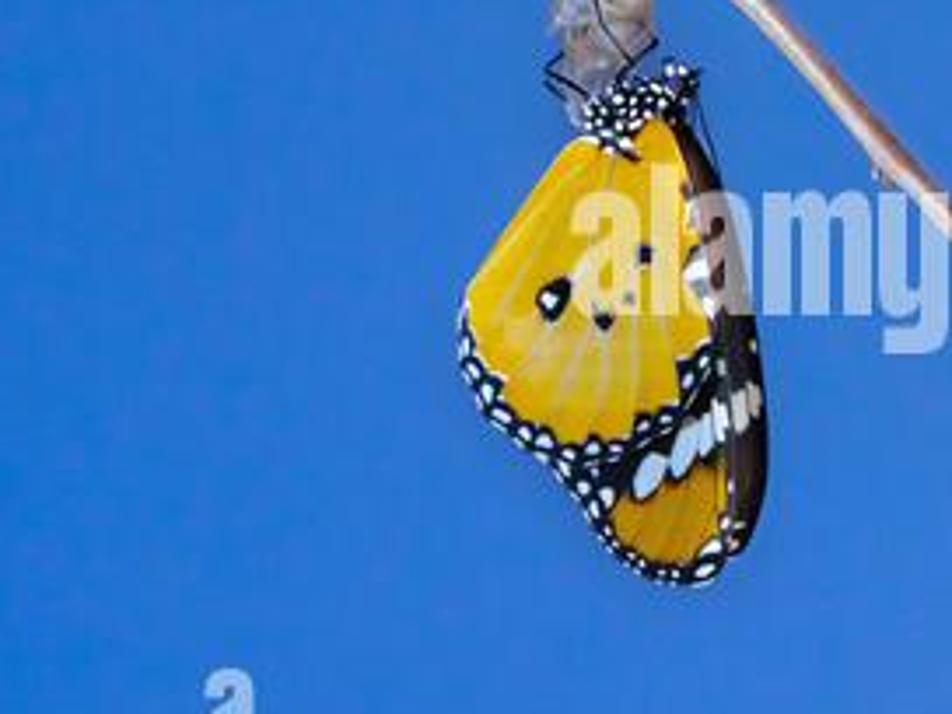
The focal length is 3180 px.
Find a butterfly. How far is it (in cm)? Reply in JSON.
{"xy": [628, 330], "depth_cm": 27.2}
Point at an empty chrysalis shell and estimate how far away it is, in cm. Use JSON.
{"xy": [603, 8], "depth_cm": 26.6}
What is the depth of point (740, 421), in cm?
26.5
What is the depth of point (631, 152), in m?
0.27
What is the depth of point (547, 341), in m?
0.27
